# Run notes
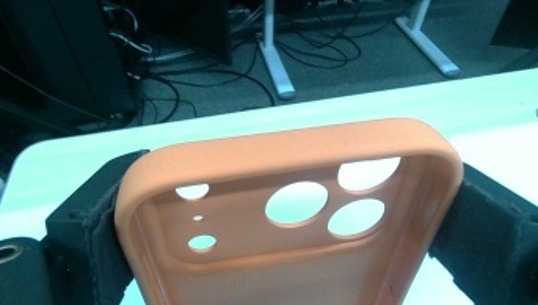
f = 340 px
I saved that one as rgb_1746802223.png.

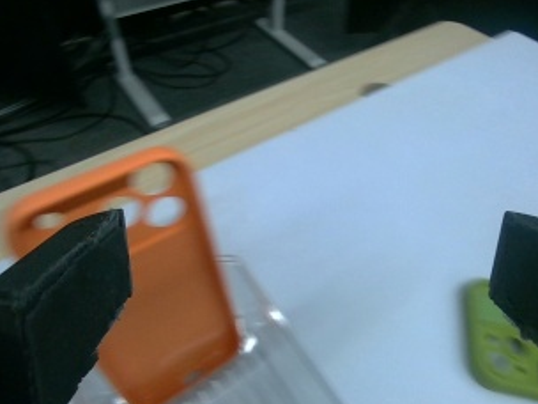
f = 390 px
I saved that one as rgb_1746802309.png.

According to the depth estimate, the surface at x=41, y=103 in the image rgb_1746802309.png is 1.473 meters from the camera.
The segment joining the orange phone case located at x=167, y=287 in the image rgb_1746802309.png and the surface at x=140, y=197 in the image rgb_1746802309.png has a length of 0.057 meters.
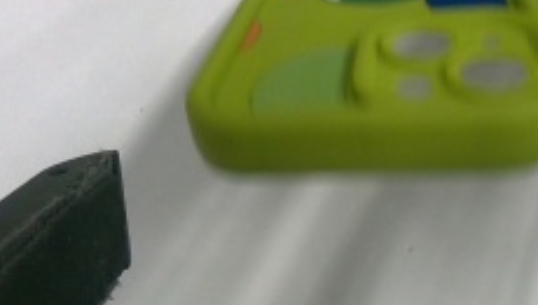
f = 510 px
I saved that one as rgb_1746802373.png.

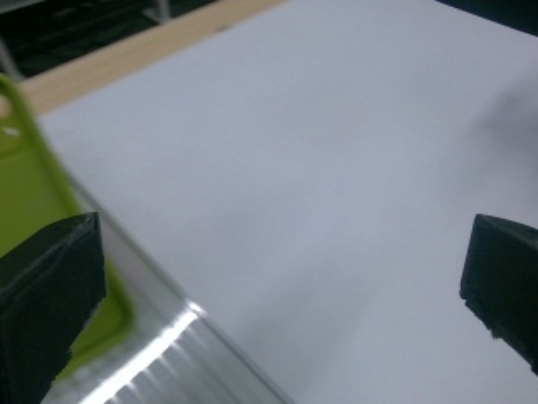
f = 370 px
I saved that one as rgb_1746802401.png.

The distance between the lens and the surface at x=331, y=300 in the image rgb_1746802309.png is 0.282 meters.
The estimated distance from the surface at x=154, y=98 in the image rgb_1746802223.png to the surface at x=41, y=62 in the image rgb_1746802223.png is 0.443 meters.
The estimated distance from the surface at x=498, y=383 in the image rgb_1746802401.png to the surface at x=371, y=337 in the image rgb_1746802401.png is 0.073 meters.
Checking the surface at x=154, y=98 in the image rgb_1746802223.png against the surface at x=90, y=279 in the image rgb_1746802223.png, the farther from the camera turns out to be the surface at x=154, y=98 in the image rgb_1746802223.png.
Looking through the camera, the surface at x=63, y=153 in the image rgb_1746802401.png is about 0.295 meters away.
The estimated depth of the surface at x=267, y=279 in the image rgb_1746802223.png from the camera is 0.092 meters.
